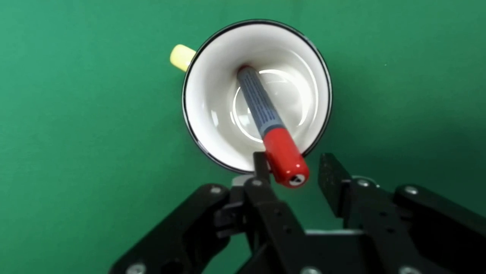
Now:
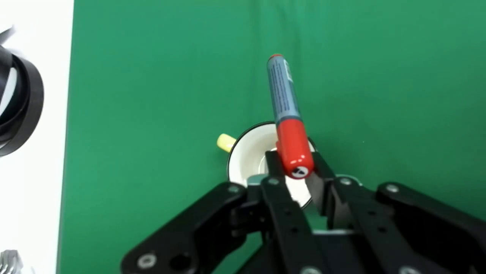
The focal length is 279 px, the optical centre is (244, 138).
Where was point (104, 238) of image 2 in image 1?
[34, 188]
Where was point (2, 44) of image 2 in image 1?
out of view
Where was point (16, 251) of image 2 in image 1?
out of view
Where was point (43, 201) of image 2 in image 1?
out of view
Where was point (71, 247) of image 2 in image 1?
out of view
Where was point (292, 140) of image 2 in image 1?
moved
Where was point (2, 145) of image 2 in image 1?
out of view
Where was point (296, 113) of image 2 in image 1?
moved
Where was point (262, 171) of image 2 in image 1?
[238, 104]
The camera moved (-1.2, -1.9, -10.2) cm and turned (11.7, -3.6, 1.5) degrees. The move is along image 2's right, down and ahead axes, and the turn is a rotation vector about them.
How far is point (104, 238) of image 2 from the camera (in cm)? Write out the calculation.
Same point in image 1: (34, 188)
Lens distortion: small
Corrected for the turn = (34, 188) rotated by (-11.7, 3.6, -1.5) degrees = (51, 252)
Parallax in x = 51 - 104 = -53 px
Pixels from centre = 51 - 244 = -193 px
Depth = (focal length × move right - pixels from centre × move ahead) / parallax = (279 × (-1.2) - (-193) × (-10.2)) / (-53) = (-334.8 - 1968.6) / (-53) = -2303.4 / (-53) = 43.5 cm
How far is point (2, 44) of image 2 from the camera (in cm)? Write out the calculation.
Same point in image 1: out of view, so can't triangulate
Estimated depth ≈ 57.8 cm
